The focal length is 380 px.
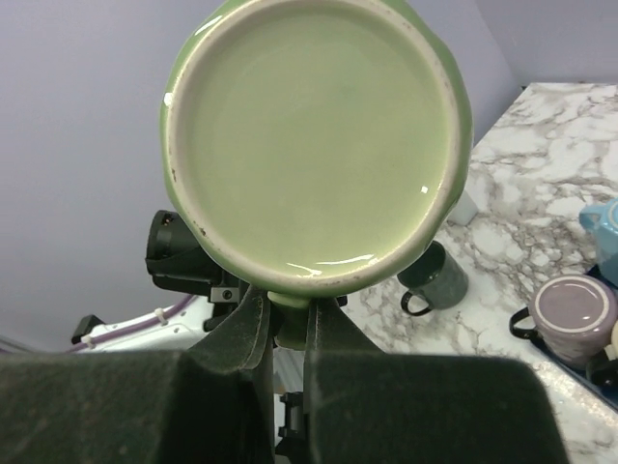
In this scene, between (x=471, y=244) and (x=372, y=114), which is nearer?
(x=372, y=114)

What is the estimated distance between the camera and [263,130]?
9.0cm

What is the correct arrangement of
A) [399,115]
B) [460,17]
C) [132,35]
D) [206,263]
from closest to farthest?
[399,115] < [206,263] < [132,35] < [460,17]

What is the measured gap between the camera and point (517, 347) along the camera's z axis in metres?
0.522

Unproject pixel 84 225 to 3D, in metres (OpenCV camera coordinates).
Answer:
(-0.390, -0.014, 0.645)

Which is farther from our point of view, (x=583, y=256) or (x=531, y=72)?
(x=531, y=72)

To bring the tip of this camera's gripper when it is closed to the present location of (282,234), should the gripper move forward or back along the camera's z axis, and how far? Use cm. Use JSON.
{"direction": "back", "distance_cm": 5.3}

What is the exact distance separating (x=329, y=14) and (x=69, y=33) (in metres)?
0.635

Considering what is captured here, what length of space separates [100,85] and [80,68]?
3.4cm

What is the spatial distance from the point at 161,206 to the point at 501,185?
2.062 feet

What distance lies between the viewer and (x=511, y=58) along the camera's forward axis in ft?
2.634

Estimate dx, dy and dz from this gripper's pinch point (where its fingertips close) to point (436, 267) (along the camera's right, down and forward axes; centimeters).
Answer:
(20.2, 3.2, 44.2)

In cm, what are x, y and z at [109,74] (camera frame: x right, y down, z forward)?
(-31.4, -24.7, 58.4)

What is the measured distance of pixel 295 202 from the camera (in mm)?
94

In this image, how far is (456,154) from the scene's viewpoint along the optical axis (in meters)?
0.090

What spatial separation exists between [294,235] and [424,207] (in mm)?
33

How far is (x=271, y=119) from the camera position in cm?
8.9

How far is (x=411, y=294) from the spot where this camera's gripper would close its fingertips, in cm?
49.7

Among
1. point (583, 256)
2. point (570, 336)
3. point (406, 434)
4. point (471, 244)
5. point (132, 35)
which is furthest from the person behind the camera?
point (471, 244)

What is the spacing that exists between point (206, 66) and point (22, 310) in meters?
0.766

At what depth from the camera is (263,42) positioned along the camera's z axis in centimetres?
8.6

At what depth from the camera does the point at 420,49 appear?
8.5 cm

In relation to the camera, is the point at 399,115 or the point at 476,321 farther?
the point at 476,321

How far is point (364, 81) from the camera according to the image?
8.7 centimetres

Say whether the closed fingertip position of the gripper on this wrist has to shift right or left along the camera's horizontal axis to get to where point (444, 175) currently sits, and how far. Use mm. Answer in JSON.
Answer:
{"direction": "right", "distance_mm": 38}

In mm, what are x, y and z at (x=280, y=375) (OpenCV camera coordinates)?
(-67, 302, 809)

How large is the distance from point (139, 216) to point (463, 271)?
0.568 metres
